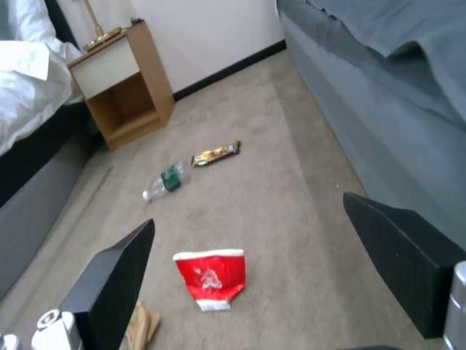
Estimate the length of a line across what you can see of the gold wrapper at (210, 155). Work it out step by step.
True span ≈ 20.3 cm
Edges: (191, 163), (240, 144)
Span in the image = √((240 - 191)² + (163 - 144)²) = 53 px
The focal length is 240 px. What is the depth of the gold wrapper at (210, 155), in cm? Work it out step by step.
Depth = focal length × true span / span in the image = 240 × 20.3 / 53 = 91.9 cm
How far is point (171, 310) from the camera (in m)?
0.551
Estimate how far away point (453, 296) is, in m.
0.070
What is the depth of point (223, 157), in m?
0.922
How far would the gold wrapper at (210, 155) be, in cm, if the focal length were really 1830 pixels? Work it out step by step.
Depth = focal length × true span / span in the image = 1830 × 20.3 / 53 = 700.9 cm
